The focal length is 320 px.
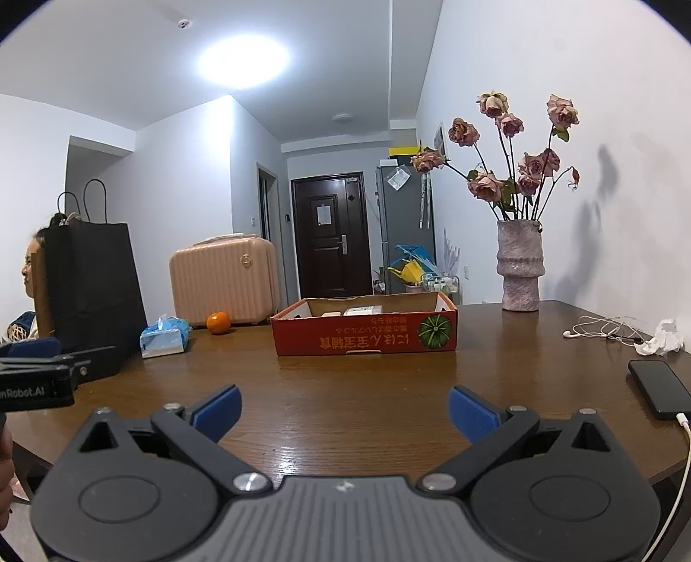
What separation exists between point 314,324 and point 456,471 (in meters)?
0.501

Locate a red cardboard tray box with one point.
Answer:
(365, 330)

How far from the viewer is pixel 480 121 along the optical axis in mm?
1369

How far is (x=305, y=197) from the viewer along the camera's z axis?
495.9cm

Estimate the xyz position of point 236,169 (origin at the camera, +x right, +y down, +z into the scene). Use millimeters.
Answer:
(-1154, -1456, 2990)

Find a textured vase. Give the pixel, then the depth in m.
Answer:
(518, 268), 0.735 m

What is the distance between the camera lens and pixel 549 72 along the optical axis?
0.631 metres

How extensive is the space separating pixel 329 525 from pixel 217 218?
329.2 cm

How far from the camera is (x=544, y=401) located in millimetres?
322

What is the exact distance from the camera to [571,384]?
343 millimetres

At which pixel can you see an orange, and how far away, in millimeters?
(217,322), 777 millimeters

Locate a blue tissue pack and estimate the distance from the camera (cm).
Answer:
[163,336], 62.5 cm

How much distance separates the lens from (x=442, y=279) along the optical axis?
2.257m

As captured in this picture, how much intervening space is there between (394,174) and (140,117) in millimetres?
2970

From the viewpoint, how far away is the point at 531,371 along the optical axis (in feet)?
1.341

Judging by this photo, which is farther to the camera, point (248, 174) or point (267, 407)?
point (248, 174)

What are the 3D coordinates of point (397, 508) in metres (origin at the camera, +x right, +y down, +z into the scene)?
(0.010, 0.037, 0.052)

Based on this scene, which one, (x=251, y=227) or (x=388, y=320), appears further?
(x=251, y=227)

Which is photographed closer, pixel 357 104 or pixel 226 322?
pixel 226 322

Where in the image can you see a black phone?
(660, 389)

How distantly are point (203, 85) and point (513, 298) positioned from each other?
326.3 centimetres

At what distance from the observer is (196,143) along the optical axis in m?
2.790
